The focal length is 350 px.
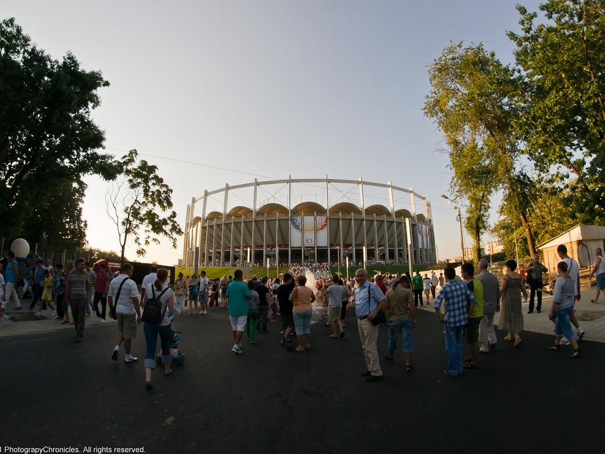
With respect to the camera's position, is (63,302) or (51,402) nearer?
(51,402)

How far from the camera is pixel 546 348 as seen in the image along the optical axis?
716 centimetres

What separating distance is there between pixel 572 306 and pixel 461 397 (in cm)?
391

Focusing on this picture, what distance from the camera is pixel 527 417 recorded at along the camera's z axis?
3.72 metres

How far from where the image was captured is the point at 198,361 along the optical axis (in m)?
6.65

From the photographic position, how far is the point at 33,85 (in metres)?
16.9

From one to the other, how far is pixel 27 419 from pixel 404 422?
4.09 meters

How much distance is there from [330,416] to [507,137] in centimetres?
1990

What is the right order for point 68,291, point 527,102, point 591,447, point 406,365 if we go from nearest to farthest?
point 591,447 < point 406,365 < point 68,291 < point 527,102

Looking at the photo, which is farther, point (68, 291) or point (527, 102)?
point (527, 102)

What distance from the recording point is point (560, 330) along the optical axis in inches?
274

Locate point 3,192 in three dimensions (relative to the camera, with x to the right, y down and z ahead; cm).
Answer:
(-1426, -164, 1656)

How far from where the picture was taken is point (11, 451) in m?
3.10

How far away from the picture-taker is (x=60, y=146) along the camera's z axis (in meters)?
17.1

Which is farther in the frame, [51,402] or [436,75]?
[436,75]

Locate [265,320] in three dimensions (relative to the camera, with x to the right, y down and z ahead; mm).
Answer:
(-1205, 3070, 11355)

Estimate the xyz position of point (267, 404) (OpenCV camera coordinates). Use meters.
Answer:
(-0.43, 2.21, 4.32)

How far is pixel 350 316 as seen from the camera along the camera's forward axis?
1618cm

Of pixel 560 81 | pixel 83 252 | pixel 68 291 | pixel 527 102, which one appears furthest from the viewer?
pixel 83 252

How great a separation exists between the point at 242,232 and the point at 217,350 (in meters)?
52.3

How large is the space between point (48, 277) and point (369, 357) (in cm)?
1241

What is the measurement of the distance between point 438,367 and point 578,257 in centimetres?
1938

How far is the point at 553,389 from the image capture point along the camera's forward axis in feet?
15.1
